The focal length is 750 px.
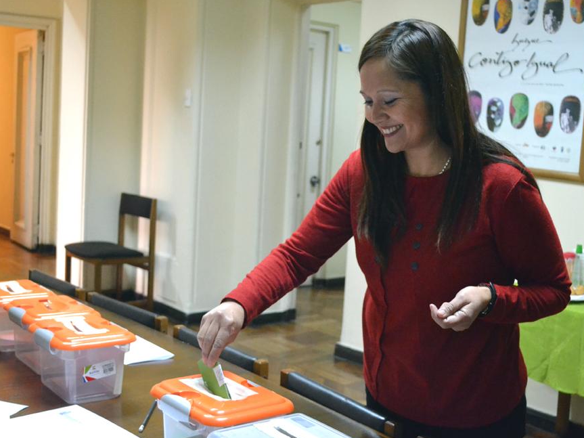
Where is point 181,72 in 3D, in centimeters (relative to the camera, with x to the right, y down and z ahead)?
(-80, -105, 535)

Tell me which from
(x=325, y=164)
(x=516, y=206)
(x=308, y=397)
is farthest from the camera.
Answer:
(x=325, y=164)

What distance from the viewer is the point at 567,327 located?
3.13m

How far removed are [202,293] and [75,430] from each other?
3953 millimetres

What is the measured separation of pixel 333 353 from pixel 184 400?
357 cm

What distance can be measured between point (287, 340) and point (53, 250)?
3.83 meters

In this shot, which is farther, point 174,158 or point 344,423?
point 174,158

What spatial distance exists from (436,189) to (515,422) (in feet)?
1.75

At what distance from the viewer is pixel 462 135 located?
58.9 inches

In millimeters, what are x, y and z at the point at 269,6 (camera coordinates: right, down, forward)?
(-154, -1467, 5156)

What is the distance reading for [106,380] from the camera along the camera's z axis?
5.55ft

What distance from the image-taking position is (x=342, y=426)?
1530mm

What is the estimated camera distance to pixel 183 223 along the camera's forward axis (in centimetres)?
539

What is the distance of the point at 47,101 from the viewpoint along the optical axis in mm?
7631

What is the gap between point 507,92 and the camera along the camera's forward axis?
3.76 metres

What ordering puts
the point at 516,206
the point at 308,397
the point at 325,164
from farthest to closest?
1. the point at 325,164
2. the point at 308,397
3. the point at 516,206

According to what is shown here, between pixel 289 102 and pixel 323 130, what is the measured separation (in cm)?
156

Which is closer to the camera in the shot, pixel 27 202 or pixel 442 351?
pixel 442 351

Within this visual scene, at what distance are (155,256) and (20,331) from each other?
3.77 meters

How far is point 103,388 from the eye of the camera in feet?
5.56

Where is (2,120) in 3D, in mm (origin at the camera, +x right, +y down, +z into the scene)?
(-3421, -1167, 8820)

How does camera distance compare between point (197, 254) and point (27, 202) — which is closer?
point (197, 254)

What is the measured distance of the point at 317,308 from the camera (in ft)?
20.2
